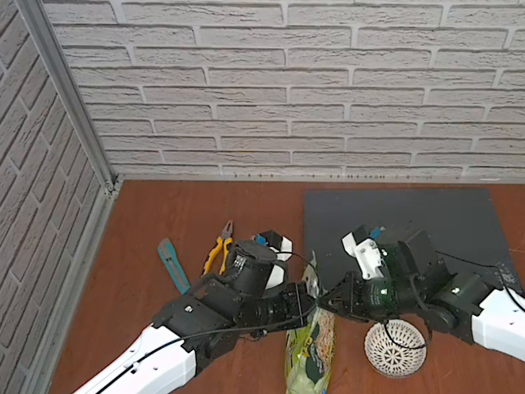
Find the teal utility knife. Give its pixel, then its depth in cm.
(171, 258), 106.5 cm
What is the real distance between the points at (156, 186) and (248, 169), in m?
0.233
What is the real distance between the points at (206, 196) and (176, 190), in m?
0.081
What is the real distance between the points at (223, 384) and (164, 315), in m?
0.401
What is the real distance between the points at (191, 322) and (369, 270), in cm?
28.7
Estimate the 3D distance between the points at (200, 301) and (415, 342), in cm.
46.7
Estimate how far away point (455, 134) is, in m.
1.170
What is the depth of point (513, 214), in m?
1.203
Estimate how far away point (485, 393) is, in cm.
89.8
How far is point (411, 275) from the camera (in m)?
0.639
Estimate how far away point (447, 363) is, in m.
0.928
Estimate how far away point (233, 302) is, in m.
0.591
